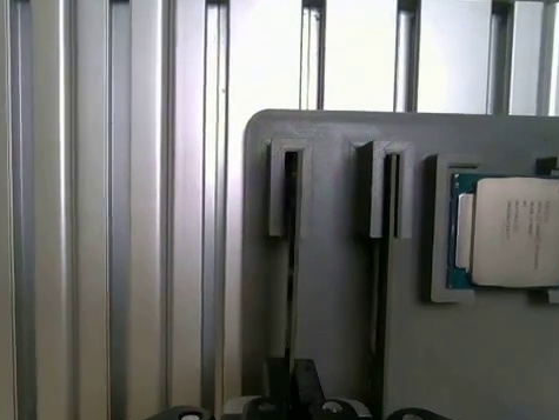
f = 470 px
Query: What's the spatial distance between the grey holder at 334,306 and the processor chip at 517,231?
Result: 0.076 meters
Query: What is the depth value of the processor chip at 517,231?
Result: 0.182 meters
Query: Camera distance of the grey holder at 334,306?
Result: 0.190 meters
Query: Give the 3D distance separating the ram at 288,259 and the point at 486,181.
Result: 0.081 meters
Query: What's the length of the vector from the point at 306,224 to the point at 25,71?
Result: 0.133 meters
